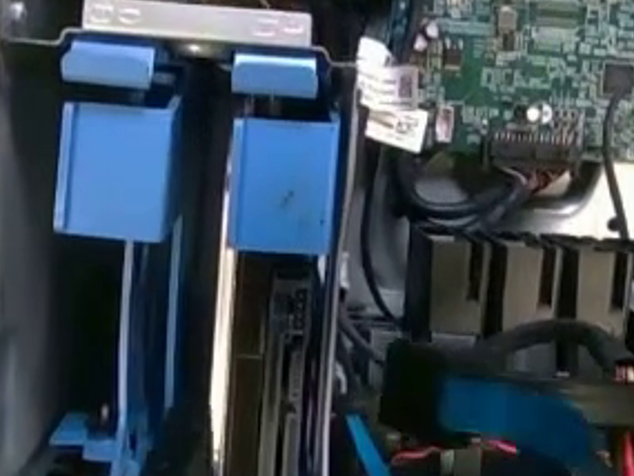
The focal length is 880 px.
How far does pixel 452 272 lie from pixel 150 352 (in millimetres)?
86

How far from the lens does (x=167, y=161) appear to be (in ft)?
0.566

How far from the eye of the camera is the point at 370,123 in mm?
251

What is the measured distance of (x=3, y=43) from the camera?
16.1cm

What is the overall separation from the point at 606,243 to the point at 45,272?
0.524 ft

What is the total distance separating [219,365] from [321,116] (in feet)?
0.186

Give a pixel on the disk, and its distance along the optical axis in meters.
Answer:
[276, 372], 0.187 meters

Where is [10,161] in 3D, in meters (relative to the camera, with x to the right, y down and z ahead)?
(-0.060, -0.015, 0.168)

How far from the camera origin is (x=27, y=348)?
200mm

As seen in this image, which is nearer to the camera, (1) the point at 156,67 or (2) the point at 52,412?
(1) the point at 156,67

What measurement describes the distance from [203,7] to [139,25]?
0.013 meters

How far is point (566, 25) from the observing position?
0.308 m

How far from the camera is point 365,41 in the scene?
0.248m

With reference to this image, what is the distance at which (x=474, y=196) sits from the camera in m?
0.307

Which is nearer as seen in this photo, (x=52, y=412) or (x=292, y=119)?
(x=292, y=119)

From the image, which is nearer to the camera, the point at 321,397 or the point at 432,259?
the point at 321,397

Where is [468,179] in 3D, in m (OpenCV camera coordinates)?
(0.054, -0.022, 0.317)

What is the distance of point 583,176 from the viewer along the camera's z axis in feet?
1.081
